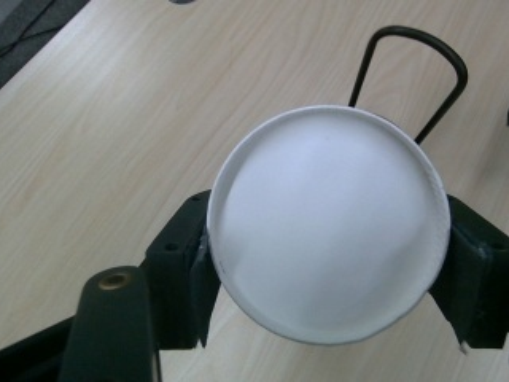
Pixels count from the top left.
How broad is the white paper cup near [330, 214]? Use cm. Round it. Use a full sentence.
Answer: In reality, the white paper cup near [330, 214] is 6 cm wide.
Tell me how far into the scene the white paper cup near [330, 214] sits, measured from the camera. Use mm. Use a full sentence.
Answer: From where the picture was taken, the white paper cup near [330, 214] is about 83 mm away.
